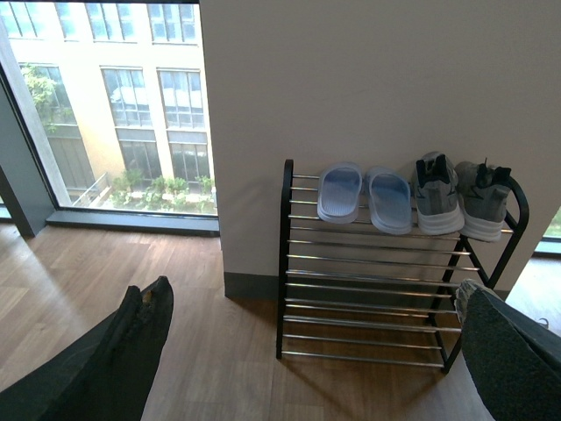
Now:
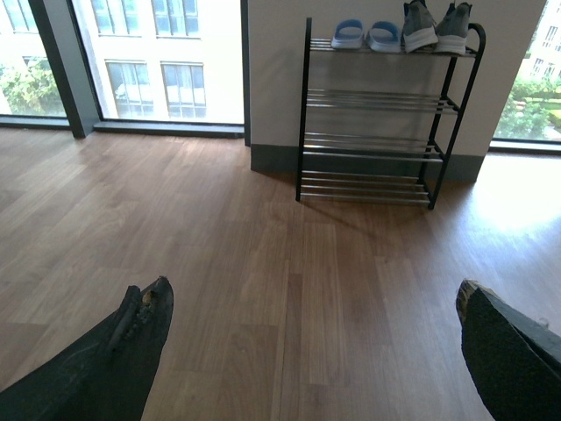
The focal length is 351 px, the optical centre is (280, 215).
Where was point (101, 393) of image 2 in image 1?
on the gripper
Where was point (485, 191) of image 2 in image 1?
hidden
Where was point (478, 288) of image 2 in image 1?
on the gripper
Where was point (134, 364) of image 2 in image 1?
on the gripper
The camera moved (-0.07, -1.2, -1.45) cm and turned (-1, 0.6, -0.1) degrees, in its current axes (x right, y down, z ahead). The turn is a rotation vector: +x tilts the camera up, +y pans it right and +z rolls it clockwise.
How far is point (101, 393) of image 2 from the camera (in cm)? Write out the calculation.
Same point in image 1: it moves with the camera, so can't triangulate
Estimated depth: about 6.7 cm
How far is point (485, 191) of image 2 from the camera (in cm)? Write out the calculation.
Same point in image 1: hidden, so can't triangulate
Estimated depth: about 127.3 cm
